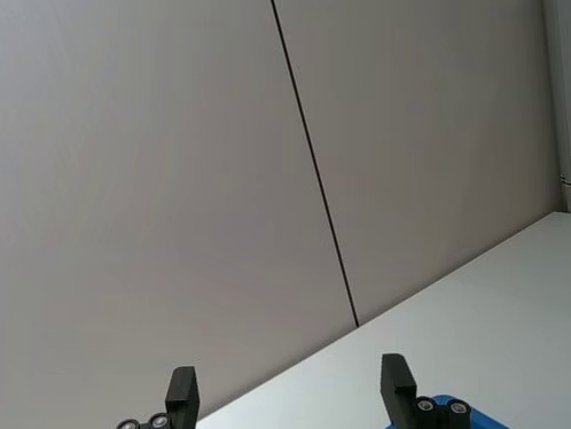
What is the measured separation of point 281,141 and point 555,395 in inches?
14.83

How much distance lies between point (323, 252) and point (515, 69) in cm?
42.0

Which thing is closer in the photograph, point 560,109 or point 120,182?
point 120,182

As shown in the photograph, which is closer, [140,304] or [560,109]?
[140,304]

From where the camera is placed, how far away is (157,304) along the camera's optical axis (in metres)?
0.485

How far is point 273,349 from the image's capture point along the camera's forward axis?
562 mm

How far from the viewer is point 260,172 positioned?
1.718ft

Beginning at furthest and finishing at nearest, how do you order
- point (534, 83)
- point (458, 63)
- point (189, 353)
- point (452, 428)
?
point (534, 83), point (458, 63), point (189, 353), point (452, 428)

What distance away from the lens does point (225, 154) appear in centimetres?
50.0

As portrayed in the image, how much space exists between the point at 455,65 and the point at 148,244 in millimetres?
482

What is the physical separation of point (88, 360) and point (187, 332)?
10.7 cm

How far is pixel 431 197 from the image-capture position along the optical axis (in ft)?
2.150

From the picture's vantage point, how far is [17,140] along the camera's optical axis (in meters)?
0.403

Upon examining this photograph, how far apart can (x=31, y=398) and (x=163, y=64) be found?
0.361 metres

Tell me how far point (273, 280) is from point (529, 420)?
0.960ft

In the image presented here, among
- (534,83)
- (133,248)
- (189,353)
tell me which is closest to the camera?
(133,248)

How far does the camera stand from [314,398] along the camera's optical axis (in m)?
0.504

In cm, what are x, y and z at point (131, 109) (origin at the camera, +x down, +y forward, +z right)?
(-10.5, 44.7, -15.5)

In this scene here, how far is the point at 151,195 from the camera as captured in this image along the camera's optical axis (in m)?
0.468

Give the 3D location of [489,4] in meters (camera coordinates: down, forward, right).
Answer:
(-0.299, 0.656, 0.289)

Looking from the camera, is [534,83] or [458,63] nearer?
[458,63]

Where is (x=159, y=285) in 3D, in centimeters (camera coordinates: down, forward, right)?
(7.7, 48.4, -13.6)

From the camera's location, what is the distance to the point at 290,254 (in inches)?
21.90
